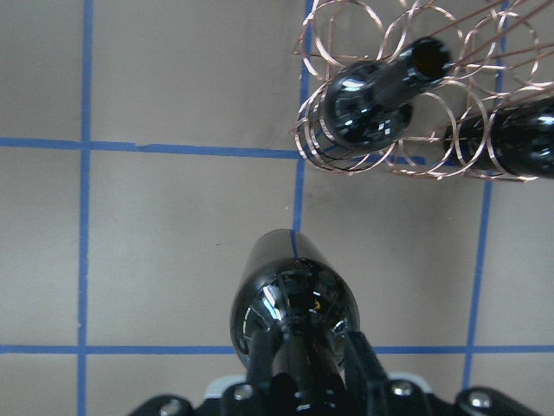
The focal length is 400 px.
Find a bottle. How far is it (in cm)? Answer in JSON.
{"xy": [366, 108], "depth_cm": 28.8}
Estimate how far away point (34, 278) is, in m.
0.454
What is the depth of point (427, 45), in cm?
21.6
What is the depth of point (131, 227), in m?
0.459
